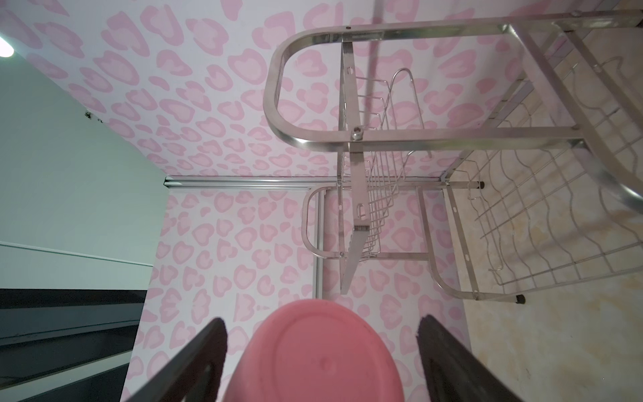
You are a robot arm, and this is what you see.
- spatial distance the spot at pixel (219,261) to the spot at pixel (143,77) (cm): 50.4
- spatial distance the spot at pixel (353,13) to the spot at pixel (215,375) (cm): 42.1
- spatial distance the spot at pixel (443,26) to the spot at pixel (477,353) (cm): 63.5
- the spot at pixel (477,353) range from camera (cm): 53.0
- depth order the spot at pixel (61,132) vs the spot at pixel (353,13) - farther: spot at pixel (61,132)
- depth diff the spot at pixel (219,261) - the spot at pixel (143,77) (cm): 28.0
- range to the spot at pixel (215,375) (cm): 8.5
